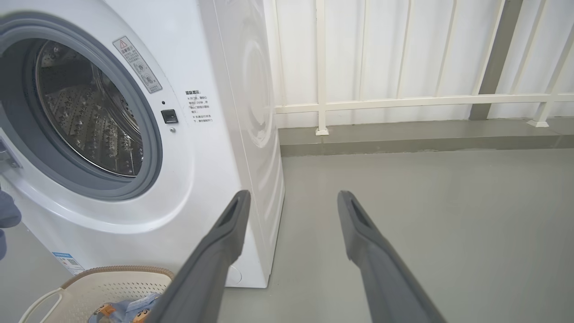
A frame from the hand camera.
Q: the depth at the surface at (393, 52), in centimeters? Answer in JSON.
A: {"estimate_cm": 102.3}
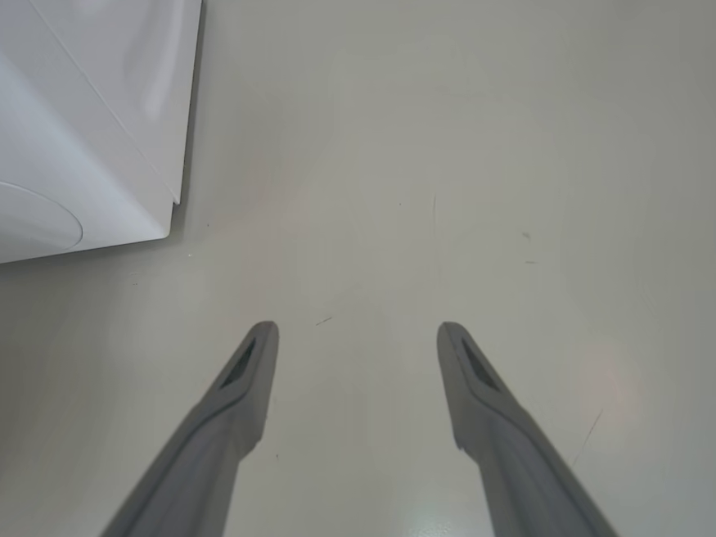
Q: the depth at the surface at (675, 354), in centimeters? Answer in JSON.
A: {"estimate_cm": 29.3}
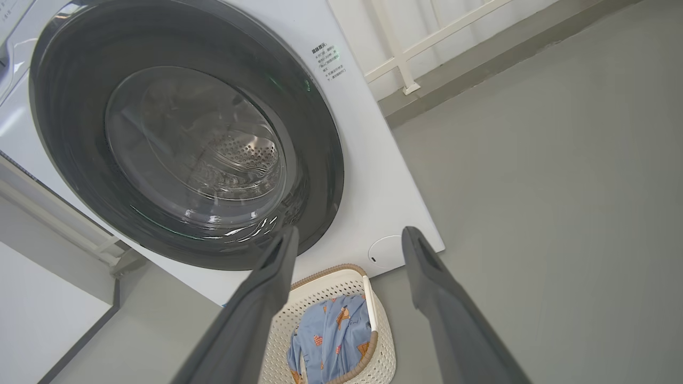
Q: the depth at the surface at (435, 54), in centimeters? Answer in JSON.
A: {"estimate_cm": 119.4}
